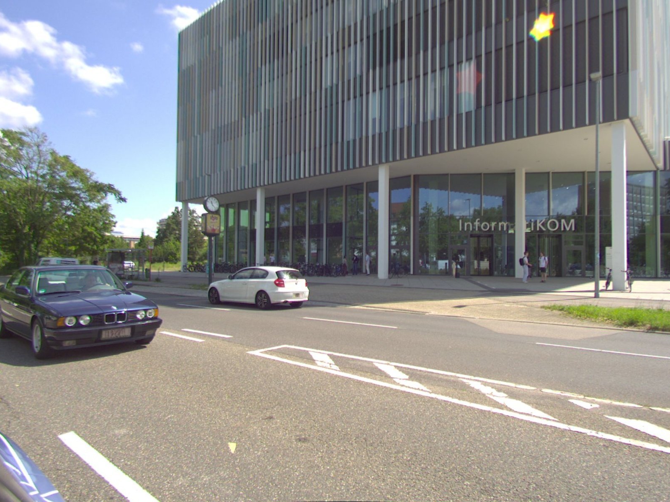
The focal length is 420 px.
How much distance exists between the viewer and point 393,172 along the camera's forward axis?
31936 mm

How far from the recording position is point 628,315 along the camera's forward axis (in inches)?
419

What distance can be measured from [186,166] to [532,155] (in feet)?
120

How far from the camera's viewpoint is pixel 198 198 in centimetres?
4631

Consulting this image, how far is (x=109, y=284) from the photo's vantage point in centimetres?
855

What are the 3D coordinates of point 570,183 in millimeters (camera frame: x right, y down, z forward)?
(20465, -5650, 35599)

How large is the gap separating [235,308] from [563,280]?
75.2 feet

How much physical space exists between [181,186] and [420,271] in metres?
30.6

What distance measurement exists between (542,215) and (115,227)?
60.3 meters

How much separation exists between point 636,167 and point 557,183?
653 centimetres

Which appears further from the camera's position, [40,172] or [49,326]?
[40,172]

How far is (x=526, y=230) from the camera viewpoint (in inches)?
1229

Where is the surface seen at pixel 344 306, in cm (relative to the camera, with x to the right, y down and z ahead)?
(35, 202, 1577)

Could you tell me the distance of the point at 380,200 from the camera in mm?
29836

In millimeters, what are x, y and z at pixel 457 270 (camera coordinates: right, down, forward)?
(8794, 1340, 29820)

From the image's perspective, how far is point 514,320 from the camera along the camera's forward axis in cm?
1131

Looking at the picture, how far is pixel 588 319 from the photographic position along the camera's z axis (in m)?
11.2

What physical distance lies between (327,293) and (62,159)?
54.3 m

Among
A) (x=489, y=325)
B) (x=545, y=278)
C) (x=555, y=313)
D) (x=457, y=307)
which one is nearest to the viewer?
(x=489, y=325)

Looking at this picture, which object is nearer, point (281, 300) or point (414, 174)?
point (281, 300)

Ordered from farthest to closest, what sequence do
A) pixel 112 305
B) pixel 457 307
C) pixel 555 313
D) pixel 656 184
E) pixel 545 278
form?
pixel 656 184
pixel 545 278
pixel 457 307
pixel 555 313
pixel 112 305

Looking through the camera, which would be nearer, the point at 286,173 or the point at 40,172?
the point at 286,173

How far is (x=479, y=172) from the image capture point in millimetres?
31624
